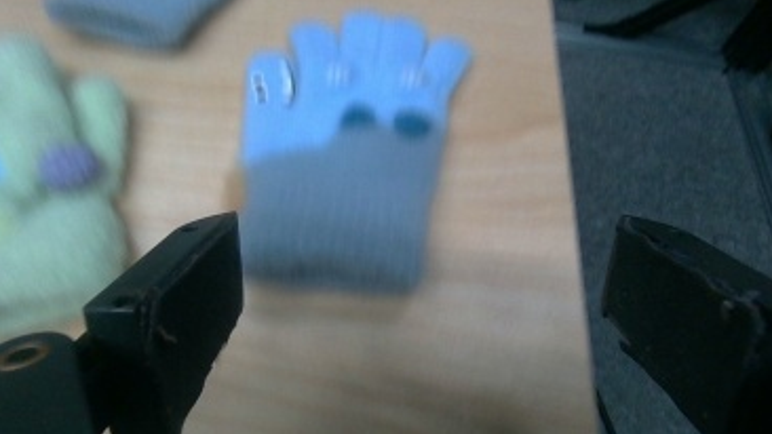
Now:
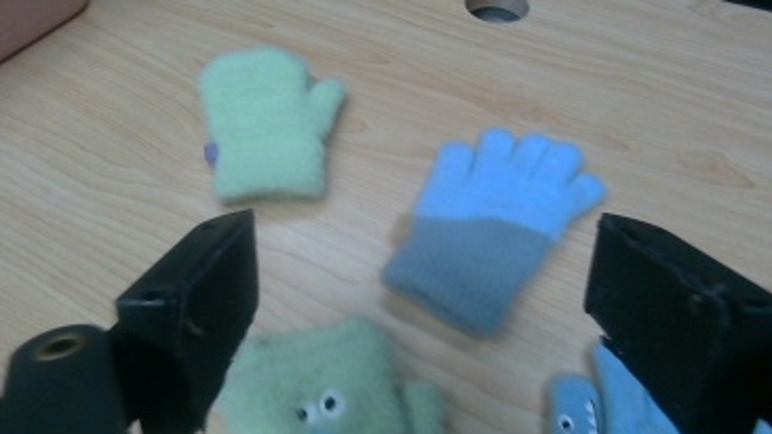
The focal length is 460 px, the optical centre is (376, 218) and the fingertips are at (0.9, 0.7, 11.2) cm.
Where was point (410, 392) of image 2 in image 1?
[79, 91]
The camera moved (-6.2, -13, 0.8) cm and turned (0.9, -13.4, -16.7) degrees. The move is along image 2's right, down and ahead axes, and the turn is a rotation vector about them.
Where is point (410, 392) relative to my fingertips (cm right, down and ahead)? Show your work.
In image 1: (79, 91)
Lens distortion: small
With the camera's turn undone = (79, 91) rotated by (-0.9, 13.4, 16.7) degrees = (254, 54)
Disparity in y = 54 − 392 = -338 px
Pixels from centre = 54 − 218 = -164 px
Depth = (focal length × move down − pixels from centre × move ahead) / disparity = (460 × (-13) − (-164) × 0.8) / (-338) = (-5980 − (-131.2)) / (-338) = -5848.8 / (-338) = 17.3 cm
Right of the camera = (x − centre x) × depth / focal length = (410 − 376) × 17.3 / 460 = 1.3 cm
Down from the camera = (y − centre y) × depth / focal length = (392 − 218) × 17.3 / 460 = 6.5 cm
Offset = (right, down, depth) − fingertips = (1.3, 6.5, 17.3) − (0.9, 0.7, 11.2) = (0.4, 5.8, 6.1) cm
If I closed now, would that point be between the fingertips? no
